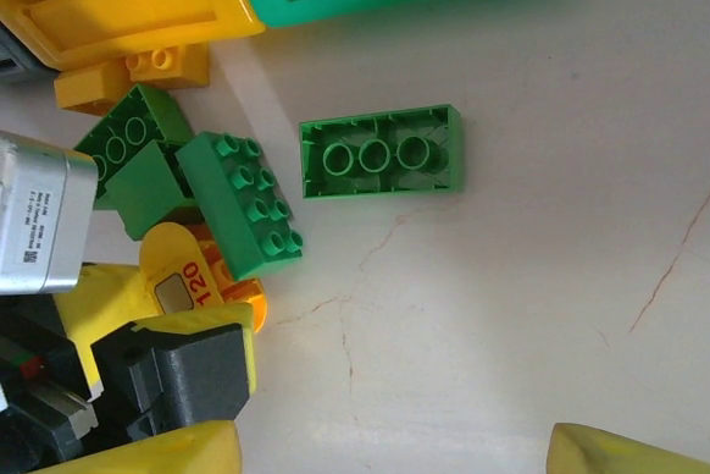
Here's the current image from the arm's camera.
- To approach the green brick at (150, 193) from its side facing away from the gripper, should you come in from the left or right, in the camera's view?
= left
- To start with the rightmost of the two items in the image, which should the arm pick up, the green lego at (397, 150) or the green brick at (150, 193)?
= the green lego
